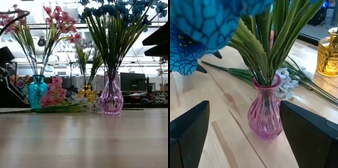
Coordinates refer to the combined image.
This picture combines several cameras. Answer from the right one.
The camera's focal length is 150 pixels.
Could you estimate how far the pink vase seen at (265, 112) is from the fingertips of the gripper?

approximately 112 mm

